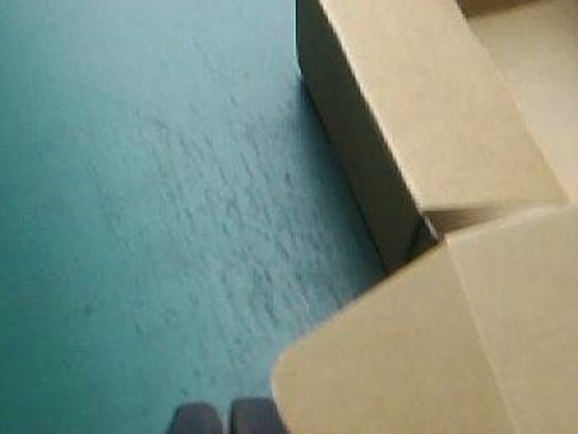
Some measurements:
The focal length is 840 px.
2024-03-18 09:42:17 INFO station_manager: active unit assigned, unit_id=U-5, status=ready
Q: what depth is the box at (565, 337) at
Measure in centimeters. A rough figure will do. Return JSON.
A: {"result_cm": 39}
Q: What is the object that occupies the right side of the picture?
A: An open cardboard box
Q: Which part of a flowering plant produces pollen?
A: Pollen is produced by the anther, which is part of the stamen.
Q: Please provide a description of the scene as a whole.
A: A plain brown cardboard box stands open on the right, with a flap extending towards the bottom of the view. The teal surface to its left is marked with dark streaks and is otherwise empty. Two dark tips, apparently belonging to a gripper, are visible at the bottom edge.
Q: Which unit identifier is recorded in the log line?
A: The recorded unit identifier is U-5.
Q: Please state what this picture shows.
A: The picture shows part of an open brown cardboard box on a teal surface, with two dark gripper tips at the bottom edge.
